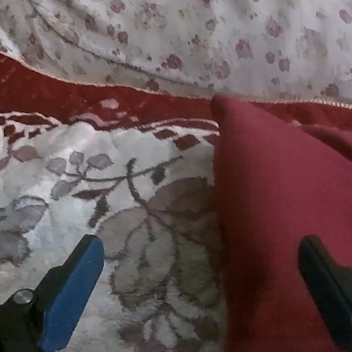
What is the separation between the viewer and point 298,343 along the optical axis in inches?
4.25

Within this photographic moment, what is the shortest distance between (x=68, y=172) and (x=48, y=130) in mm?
122

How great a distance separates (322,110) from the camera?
384 mm

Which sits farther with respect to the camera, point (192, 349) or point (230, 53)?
point (230, 53)

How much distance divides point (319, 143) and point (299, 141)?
21 mm

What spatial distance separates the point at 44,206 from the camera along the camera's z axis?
0.252 metres

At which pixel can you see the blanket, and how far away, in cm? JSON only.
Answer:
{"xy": [23, 184], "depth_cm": 27.9}

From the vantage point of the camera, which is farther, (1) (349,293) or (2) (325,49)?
(2) (325,49)

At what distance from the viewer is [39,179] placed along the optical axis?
0.272 metres

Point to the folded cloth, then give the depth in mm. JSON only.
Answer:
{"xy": [305, 221], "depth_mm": 150}

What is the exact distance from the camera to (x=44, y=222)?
0.239 metres

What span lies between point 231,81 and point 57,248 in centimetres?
34.6

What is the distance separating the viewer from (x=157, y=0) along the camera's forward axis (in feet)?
1.303

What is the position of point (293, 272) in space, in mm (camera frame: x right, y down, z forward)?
(58, 49, 127)

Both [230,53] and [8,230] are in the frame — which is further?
[230,53]

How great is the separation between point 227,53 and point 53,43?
312 mm

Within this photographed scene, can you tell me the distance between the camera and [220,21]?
385 mm

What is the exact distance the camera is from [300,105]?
15.52 inches

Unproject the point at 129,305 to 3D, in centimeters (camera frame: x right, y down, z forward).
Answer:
(-3.4, 9.3, 18.5)
